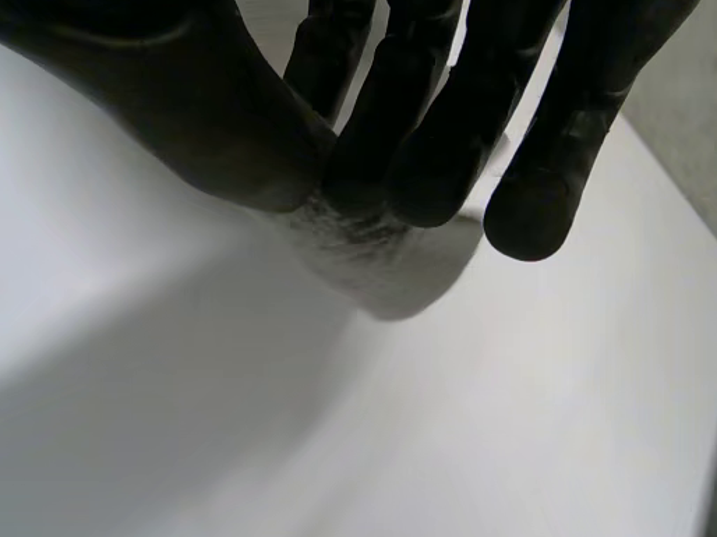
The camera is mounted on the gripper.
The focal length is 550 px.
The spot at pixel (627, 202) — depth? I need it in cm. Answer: 56.7 centimeters
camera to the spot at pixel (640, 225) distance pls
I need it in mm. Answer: 564 millimeters
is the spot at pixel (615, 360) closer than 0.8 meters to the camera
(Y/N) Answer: Y
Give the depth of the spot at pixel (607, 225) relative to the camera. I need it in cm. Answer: 52.9 centimeters
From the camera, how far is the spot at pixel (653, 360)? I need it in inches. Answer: 19.4 inches
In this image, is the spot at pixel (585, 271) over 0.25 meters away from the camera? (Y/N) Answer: Y
